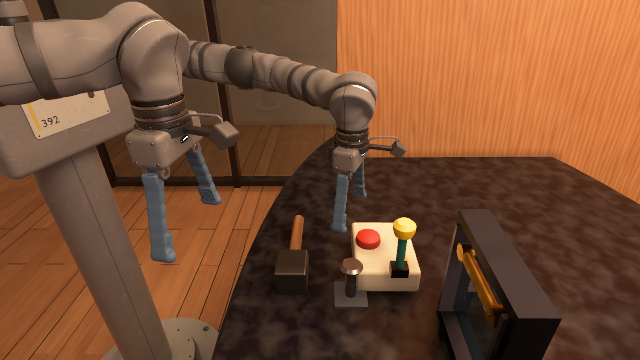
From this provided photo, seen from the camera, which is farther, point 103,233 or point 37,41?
point 103,233

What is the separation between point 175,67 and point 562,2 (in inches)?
46.62

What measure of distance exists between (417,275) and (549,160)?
0.89 meters

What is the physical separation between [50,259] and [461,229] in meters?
2.31

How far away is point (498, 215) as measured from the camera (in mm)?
1016

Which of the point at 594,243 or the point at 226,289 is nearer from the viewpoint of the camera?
the point at 594,243

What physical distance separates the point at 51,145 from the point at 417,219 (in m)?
0.91

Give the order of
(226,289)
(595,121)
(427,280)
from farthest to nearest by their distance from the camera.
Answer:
1. (226,289)
2. (595,121)
3. (427,280)

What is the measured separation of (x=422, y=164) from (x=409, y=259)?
0.59 metres

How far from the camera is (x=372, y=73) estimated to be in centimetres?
118.8

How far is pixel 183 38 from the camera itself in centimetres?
40.4

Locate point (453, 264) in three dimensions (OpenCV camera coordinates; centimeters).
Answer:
(24.0, 15.2, 63.6)

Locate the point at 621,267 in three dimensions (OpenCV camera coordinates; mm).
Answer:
(709, 206, 832)

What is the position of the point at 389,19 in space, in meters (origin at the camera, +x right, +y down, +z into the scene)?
(0.217, -0.500, 1.103)

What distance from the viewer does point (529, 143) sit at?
1302 mm

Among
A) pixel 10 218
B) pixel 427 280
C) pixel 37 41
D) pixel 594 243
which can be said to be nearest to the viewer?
pixel 37 41

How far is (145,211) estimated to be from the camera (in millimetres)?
2422

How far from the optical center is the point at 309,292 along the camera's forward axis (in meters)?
0.78

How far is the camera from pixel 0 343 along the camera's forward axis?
1.56 m

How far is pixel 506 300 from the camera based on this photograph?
0.44 meters

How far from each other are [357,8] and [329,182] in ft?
1.81

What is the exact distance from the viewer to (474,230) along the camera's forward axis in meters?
0.55

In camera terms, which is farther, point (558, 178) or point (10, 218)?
point (10, 218)
